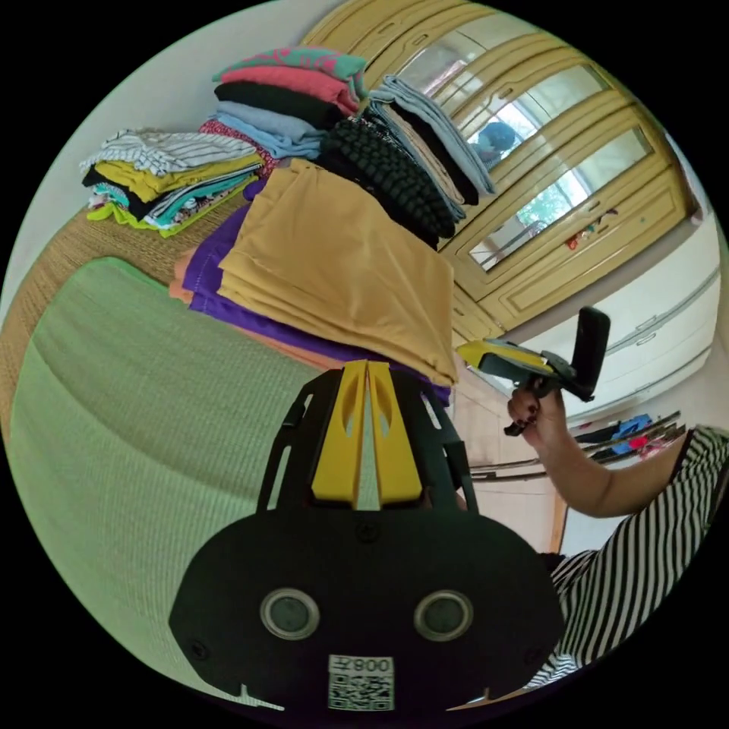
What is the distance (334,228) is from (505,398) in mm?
1999

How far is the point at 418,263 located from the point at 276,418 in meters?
0.33

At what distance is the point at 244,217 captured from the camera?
0.769 feet

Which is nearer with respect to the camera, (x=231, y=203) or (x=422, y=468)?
(x=422, y=468)

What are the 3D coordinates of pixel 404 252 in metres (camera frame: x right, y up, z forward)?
(0.062, 0.200, 0.326)

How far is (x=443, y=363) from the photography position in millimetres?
272

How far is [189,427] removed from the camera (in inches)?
7.74

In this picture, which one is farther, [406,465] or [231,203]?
[231,203]

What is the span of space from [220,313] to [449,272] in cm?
38.4

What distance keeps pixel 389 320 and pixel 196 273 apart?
0.24 meters

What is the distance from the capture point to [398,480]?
65 millimetres

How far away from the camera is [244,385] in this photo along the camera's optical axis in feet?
0.82

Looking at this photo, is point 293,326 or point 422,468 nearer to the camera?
point 422,468

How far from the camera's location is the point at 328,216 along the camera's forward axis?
260 millimetres

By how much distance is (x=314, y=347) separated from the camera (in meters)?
0.25

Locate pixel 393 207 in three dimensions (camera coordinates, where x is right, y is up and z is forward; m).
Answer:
(0.065, 0.409, 0.442)

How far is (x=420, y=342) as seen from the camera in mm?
261

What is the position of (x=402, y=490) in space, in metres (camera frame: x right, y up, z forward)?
(0.011, -0.039, 0.062)

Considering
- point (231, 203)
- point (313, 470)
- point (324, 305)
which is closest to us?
point (313, 470)

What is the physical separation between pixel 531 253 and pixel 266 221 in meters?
1.20

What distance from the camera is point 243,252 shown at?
7.34 inches

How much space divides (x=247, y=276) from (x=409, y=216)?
45.8 cm

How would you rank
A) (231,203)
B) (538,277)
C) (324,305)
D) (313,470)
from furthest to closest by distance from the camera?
(538,277)
(231,203)
(324,305)
(313,470)
